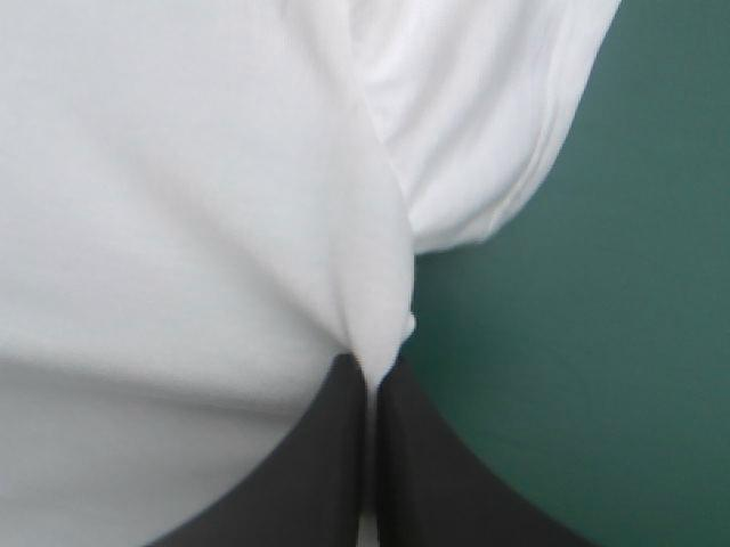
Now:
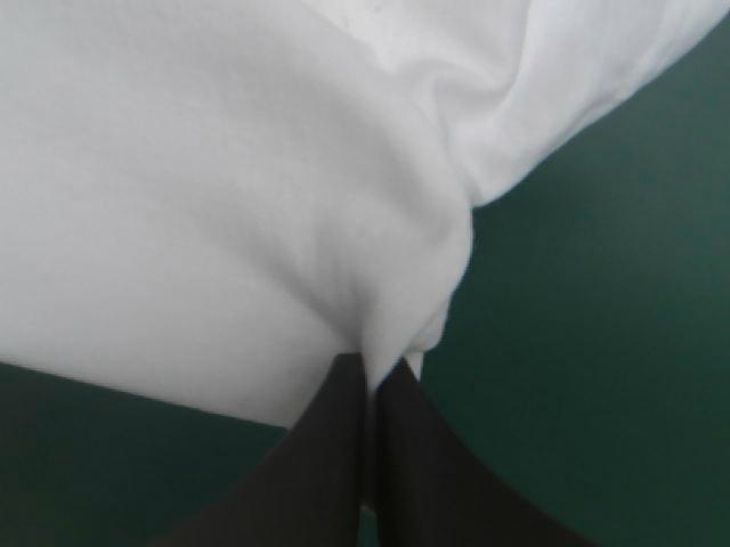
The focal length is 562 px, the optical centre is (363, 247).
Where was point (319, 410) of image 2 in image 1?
on the gripper
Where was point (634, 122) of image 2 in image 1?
hidden
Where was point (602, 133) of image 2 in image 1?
hidden
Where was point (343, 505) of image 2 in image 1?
on the gripper
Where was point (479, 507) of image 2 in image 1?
on the gripper
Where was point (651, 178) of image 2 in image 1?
hidden
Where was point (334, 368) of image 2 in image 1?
on the gripper
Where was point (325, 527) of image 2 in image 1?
on the gripper
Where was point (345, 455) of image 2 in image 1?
on the gripper
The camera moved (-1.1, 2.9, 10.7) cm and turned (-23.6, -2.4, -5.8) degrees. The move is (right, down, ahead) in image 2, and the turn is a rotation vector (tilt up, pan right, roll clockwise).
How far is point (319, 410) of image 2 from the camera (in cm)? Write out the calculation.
Same point in image 1: it moves with the camera, so can't triangulate
Depth ≈ 9.3 cm
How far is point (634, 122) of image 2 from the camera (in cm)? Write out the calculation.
Same point in image 1: hidden, so can't triangulate
Depth ≈ 14.1 cm
